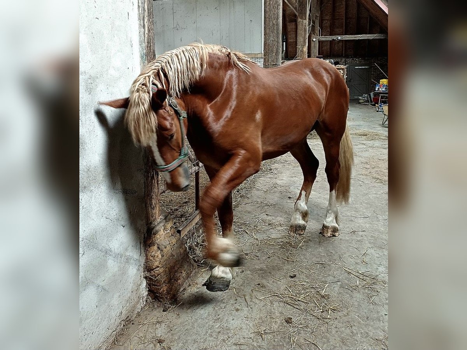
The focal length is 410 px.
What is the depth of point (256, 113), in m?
2.911
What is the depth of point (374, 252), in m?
3.587
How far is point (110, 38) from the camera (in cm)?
233.1
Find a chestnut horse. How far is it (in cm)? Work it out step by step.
Pixel: (239, 130)
Endpoints: (102, 102), (351, 166)
Size in the image = sqrt((351 - 102)**2 + (166 - 102)**2) = 257 px
Physical size ~ 175.0 cm
Distance = focal length * physical size / size in the image = 410 * 175.0 / 257 = 279.2 cm
